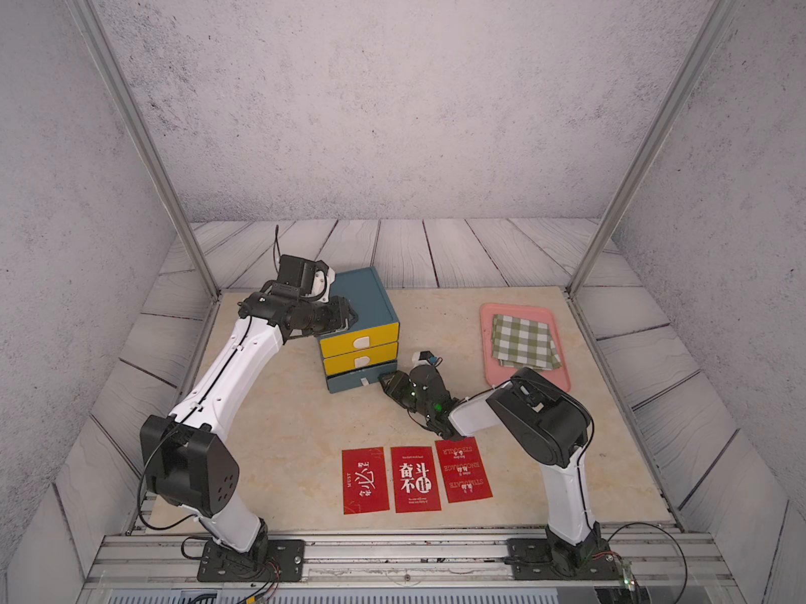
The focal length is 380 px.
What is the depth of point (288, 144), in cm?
92.4
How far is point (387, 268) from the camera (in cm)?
121.2
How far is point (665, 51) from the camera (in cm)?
77.9
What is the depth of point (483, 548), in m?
0.77
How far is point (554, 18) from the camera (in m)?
0.74
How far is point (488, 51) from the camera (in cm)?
77.9
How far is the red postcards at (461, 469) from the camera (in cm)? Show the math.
True size: about 10.0 cm
Endpoints: (440, 474), (482, 464)
Apparent size = sqrt((482 - 440)^2 + (474 - 464)^2) = 43 px
Distance = focal length * true size / apparent size = 380 * 10.0 / 43 = 88.4 cm
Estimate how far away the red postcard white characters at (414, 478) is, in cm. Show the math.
True size: about 10.1 cm
Endpoints: (392, 481), (437, 476)
Apparent size = sqrt((437 - 392)^2 + (481 - 476)^2) = 45 px
Distance = focal length * true size / apparent size = 380 * 10.1 / 45 = 85.3 cm
